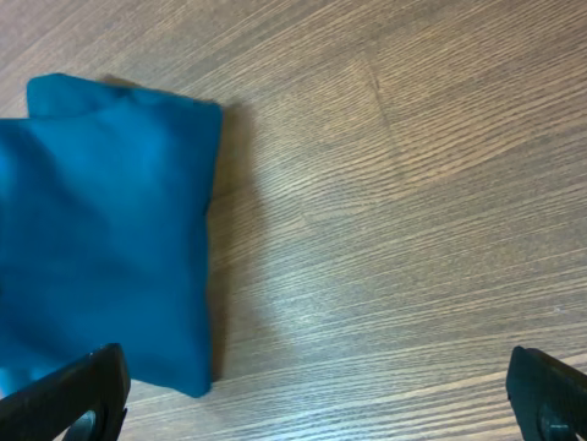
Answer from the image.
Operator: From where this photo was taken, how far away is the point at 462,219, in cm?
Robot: 23.3
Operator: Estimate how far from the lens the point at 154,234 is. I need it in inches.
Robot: 11.6
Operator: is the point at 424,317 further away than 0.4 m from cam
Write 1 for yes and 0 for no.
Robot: 0
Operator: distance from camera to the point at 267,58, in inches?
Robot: 11.8
